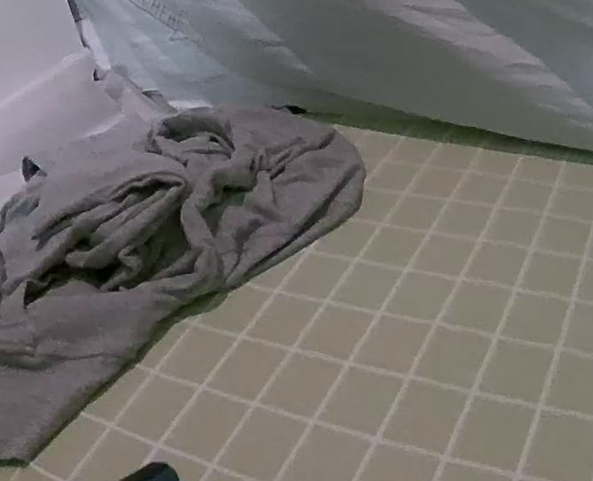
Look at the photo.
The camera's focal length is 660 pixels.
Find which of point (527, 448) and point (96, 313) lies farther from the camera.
Point (96, 313).

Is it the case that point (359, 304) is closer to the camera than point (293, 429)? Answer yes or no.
No.

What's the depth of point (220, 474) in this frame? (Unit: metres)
0.326 m.

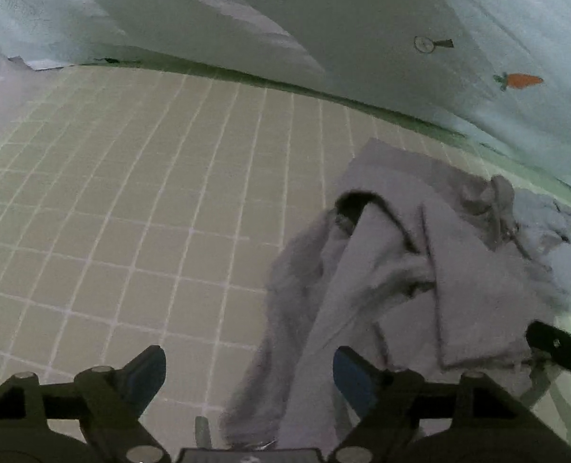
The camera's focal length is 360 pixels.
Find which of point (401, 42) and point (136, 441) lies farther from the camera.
Point (401, 42).

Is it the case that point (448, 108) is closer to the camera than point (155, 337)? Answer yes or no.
No.

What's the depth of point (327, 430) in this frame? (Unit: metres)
0.188 m.

